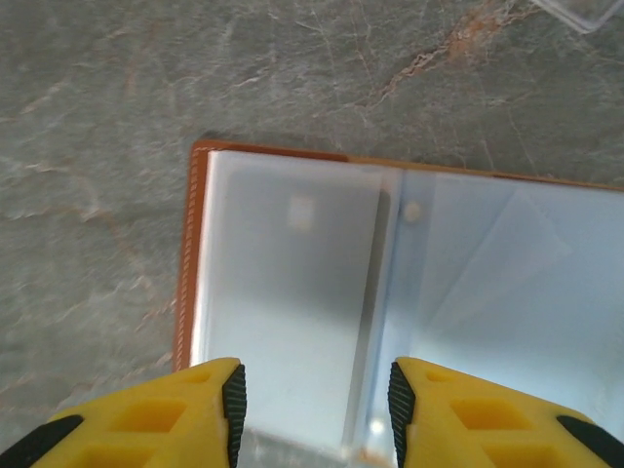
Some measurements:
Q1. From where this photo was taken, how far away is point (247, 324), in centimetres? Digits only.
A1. 13.2

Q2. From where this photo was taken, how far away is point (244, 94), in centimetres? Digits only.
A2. 13.4

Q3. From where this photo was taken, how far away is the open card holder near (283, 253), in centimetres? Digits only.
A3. 12.6

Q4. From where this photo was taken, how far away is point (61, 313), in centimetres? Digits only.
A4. 17.3

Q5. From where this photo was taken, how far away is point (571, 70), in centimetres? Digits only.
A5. 10.5

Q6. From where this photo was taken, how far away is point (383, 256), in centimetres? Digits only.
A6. 11.6

